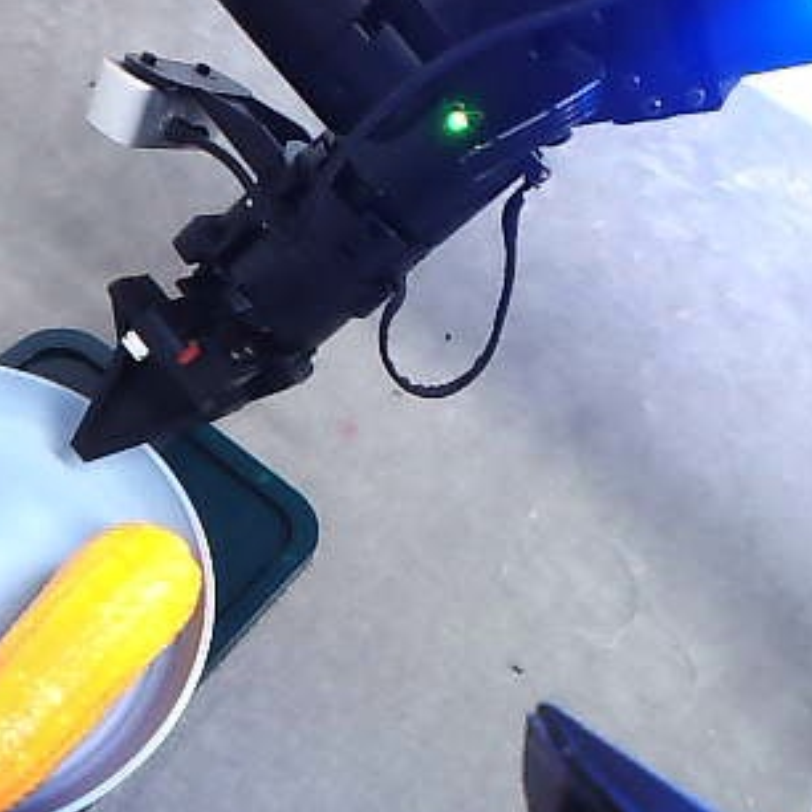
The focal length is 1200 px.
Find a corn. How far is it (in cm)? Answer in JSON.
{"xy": [128, 587], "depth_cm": 43.7}
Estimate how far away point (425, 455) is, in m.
0.57
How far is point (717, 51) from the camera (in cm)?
32.0
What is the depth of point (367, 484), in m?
0.56
